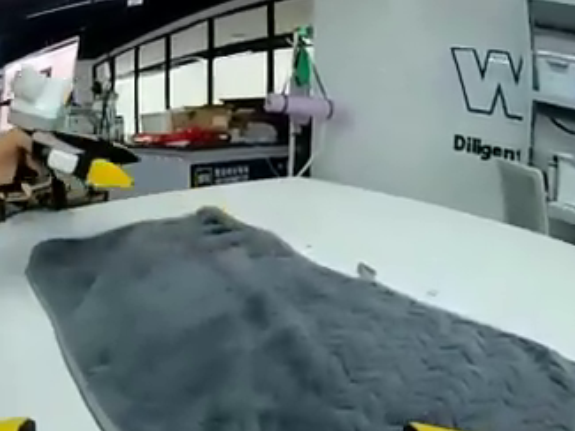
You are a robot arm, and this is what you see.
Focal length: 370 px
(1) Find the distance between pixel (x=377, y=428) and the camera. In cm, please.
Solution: approximately 20.4 centimetres
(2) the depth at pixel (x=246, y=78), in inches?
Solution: approximately 159.2 inches
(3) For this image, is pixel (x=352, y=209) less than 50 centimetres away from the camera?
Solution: no
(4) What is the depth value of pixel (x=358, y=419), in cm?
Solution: approximately 21.2 centimetres
